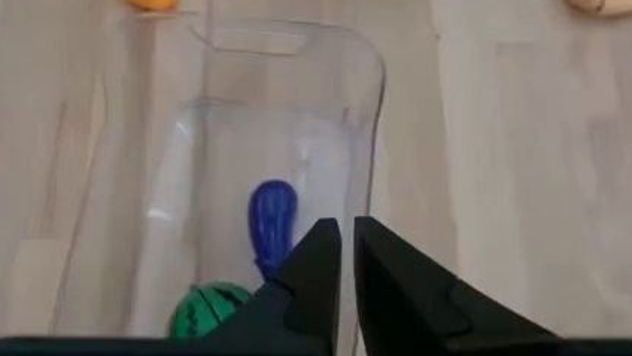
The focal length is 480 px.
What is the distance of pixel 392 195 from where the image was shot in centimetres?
33.2

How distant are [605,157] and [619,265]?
7.2 cm

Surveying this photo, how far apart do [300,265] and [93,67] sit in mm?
323

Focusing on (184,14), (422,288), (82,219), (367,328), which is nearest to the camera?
(422,288)

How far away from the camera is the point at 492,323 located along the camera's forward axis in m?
0.063

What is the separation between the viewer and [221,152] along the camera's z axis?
1.099 feet

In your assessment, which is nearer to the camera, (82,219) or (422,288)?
(422,288)

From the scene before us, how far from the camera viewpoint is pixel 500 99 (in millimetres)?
348

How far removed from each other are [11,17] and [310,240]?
370mm

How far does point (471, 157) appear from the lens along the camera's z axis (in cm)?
34.0

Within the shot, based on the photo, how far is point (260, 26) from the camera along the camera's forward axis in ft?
1.166

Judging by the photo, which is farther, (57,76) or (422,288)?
(57,76)

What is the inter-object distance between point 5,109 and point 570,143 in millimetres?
398

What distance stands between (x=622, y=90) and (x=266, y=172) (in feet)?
0.847

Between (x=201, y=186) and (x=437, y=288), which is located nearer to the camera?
(x=437, y=288)

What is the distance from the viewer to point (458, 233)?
1.079 feet

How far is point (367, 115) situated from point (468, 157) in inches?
2.94

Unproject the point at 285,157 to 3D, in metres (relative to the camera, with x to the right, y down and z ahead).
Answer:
(-0.021, -0.015, 0.336)

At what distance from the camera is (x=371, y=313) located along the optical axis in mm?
89

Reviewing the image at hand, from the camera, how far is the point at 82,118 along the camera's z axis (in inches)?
13.26

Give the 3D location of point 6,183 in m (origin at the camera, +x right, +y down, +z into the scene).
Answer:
(-0.213, 0.004, 0.325)

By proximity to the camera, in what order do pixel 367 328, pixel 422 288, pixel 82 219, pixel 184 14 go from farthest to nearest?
pixel 184 14
pixel 82 219
pixel 367 328
pixel 422 288

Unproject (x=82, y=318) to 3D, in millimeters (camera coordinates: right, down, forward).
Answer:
(-150, 90, 310)
